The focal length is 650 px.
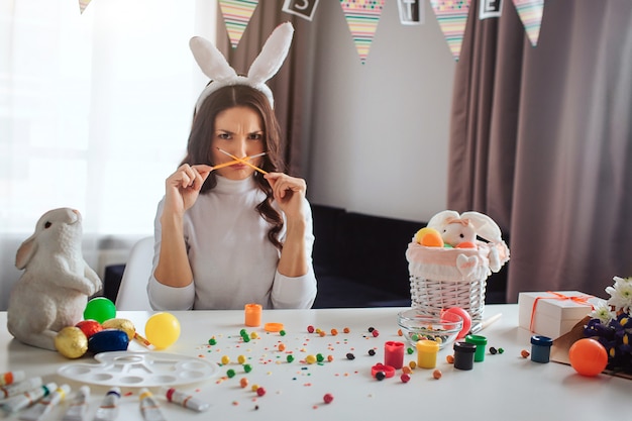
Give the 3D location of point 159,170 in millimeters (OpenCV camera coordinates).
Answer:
(-845, -217, 3506)

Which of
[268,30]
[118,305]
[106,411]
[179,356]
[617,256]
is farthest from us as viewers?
[268,30]

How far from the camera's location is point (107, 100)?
3.34 m

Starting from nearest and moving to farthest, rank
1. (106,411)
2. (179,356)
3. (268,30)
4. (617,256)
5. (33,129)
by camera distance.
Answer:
(106,411) < (179,356) < (617,256) < (33,129) < (268,30)

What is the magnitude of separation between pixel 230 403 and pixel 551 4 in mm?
2037

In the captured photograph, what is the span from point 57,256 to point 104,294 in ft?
7.64

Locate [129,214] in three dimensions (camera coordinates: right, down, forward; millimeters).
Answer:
(-988, 21, 3455)

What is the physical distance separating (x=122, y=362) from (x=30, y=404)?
0.59 ft

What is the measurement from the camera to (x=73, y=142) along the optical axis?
326cm

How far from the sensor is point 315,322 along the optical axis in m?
1.41

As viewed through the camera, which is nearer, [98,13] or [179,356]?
[179,356]

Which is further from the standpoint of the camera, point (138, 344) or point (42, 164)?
point (42, 164)

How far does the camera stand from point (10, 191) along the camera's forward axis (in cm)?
310

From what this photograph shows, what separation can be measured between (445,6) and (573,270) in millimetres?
1025

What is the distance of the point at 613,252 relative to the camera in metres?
2.20

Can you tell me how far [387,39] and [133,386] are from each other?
9.69 feet

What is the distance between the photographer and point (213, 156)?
67.3 inches

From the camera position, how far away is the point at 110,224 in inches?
135

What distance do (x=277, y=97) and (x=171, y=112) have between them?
0.70 m

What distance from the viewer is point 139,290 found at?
1.90 meters

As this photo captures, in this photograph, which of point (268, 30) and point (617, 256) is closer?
point (617, 256)

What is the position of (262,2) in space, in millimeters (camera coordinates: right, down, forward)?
(-311, -1222, 3826)

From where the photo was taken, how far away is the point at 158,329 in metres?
1.14
